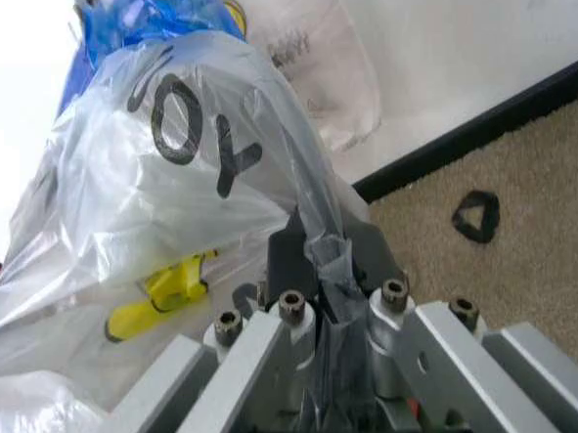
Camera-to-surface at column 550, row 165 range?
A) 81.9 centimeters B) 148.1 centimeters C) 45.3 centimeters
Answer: C)
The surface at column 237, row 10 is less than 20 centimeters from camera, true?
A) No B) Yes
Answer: A)
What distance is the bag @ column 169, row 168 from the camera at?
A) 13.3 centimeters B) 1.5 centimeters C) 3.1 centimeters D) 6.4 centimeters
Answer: A)
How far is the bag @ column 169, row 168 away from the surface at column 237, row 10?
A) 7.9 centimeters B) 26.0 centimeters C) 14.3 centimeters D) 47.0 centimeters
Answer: B)
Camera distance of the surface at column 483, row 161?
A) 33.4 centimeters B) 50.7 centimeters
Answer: B)
